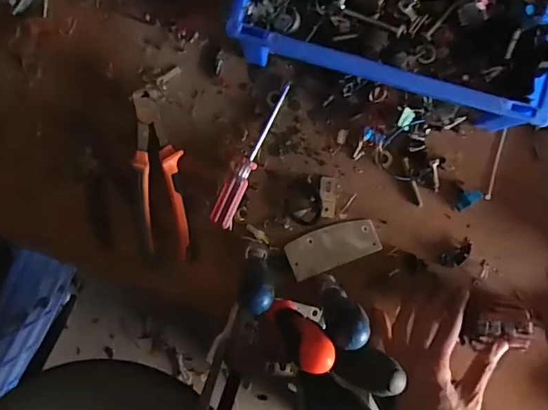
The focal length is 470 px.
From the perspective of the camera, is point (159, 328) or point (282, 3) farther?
point (159, 328)

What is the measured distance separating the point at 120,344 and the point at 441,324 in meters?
0.975

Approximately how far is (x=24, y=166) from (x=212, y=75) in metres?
0.232

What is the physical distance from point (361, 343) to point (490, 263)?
0.255m

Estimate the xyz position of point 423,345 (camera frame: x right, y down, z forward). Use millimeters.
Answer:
(150, 142, 471)

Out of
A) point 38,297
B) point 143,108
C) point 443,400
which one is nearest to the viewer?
point 443,400

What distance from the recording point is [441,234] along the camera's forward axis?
51.8 centimetres

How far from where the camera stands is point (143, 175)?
0.491 metres

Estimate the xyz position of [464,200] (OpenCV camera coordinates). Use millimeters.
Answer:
(204, -5, 503)

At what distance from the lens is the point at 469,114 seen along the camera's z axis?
0.506 meters

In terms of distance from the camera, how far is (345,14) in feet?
1.545

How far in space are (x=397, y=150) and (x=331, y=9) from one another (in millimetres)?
163

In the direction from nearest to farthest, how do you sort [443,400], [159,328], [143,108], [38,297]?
[443,400] → [143,108] → [38,297] → [159,328]

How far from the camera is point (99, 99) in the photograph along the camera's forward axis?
1.657 ft

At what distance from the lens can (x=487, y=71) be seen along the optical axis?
468mm

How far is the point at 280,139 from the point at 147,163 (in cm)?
14.7

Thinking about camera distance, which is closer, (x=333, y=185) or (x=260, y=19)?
(x=260, y=19)

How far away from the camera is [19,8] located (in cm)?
49.7

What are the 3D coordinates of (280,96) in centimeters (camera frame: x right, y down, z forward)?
(0.7, -11.9, 51.1)

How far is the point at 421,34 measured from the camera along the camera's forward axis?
1.549 ft

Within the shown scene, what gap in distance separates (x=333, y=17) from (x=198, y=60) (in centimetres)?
15.3

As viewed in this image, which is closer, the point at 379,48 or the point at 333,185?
the point at 379,48

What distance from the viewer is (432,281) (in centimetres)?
50.3
